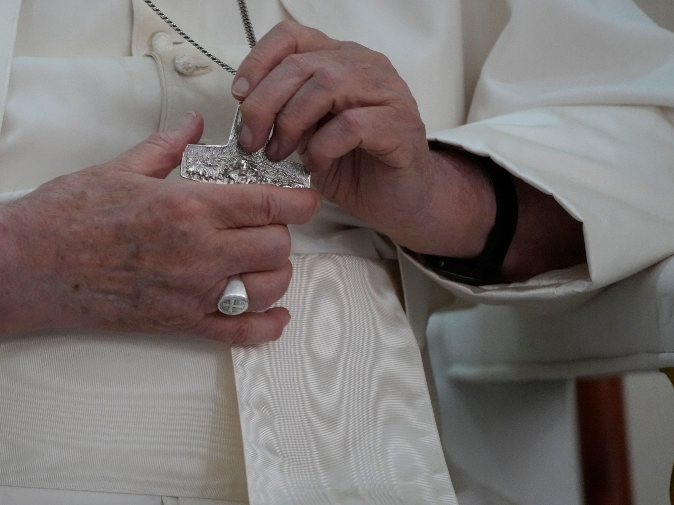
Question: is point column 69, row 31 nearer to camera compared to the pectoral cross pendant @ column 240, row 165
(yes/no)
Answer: no

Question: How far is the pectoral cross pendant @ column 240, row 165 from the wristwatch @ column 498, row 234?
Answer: 141 millimeters

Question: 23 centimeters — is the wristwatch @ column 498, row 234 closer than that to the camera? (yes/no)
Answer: no

